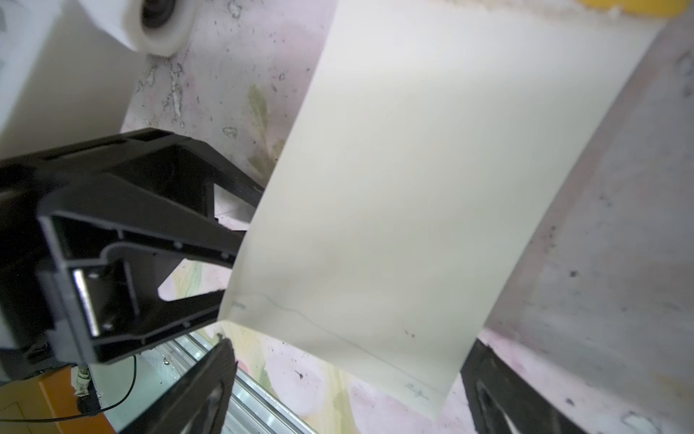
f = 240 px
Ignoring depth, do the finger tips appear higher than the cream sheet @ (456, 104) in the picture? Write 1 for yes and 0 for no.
0
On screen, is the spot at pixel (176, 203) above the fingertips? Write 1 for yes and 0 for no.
1
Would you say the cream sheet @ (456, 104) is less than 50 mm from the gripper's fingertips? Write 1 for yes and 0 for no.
0
